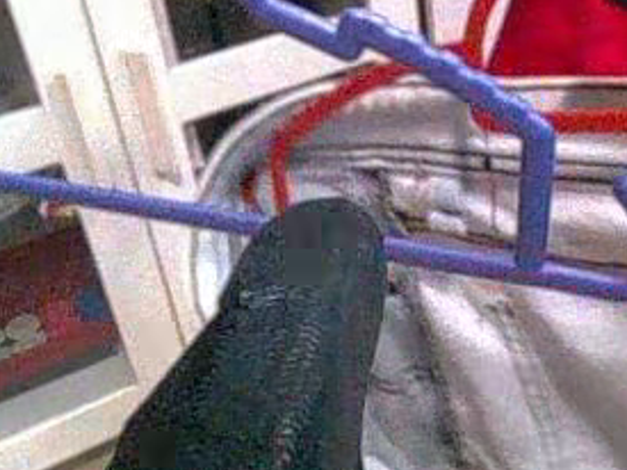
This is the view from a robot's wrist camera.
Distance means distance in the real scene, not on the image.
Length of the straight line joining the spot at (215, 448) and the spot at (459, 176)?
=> ~280mm.
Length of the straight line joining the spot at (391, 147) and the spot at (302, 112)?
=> ~36mm.
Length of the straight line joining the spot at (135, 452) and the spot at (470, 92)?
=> ~144mm.
